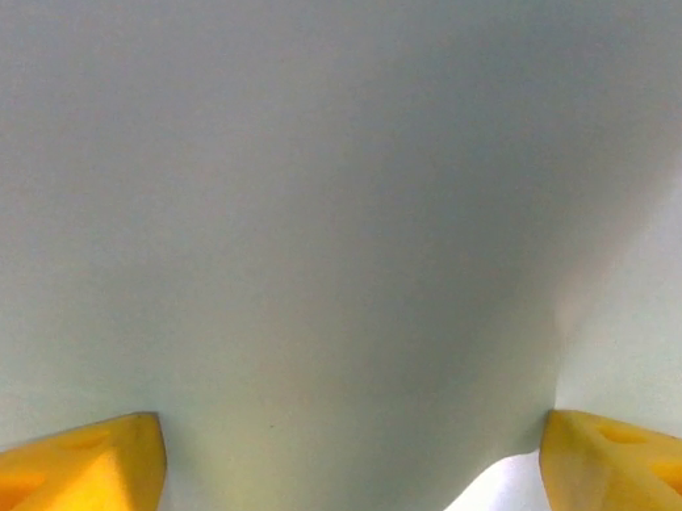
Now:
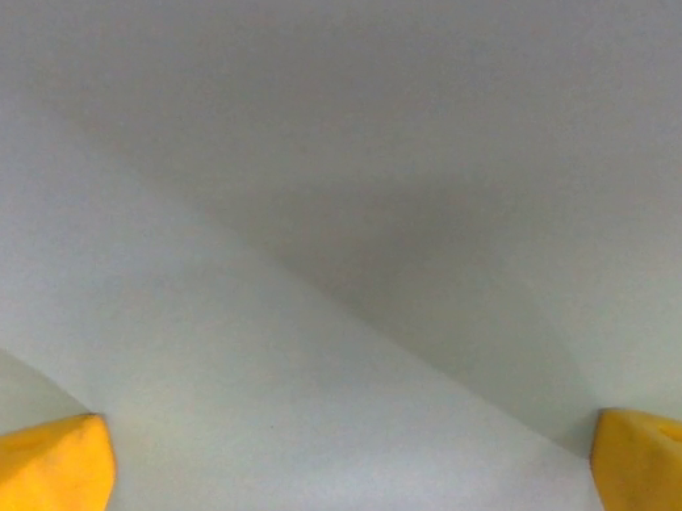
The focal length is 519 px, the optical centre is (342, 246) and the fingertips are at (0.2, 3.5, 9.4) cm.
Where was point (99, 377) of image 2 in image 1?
[149, 371]
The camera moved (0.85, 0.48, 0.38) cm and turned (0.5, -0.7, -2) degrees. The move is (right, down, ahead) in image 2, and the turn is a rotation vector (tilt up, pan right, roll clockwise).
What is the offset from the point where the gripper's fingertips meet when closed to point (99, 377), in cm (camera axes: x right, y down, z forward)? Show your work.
Same point in image 1: (149, 371)
Lens distortion: small
Corrected for the turn = (149, 371) rotated by (-0.5, 0.7, 2) degrees = (151, 369)
Shift in x = 151 − 99 = 52 px
Pixels from centre = 151 − 342 = -191 px
Depth = (focal length × move right − pixels from centre × move ahead) ÷ shift = (519 × 0.85 − (-191) × 0.38) ÷ 52 = (441.15 − (-72.58)) ÷ 52 = 513.73 ÷ 52 = 9.9 cm
Right of the camera = (x − centre x) × depth ÷ focal length = (99 − 342) × 9.9 ÷ 519 = -4.6 cm
Down from the camera = (y − centre y) × depth ÷ focal length = (377 − 246) × 9.9 ÷ 519 = 2.5 cm
From the fingertips = (right, down, depth) − fingertips = (-4.6, 2.5, 9.9) − (0.2, 3.5, 9.4) = (-4.8, -1.0, 0.5) cm
Would closing now pinch that exact spot? maybe
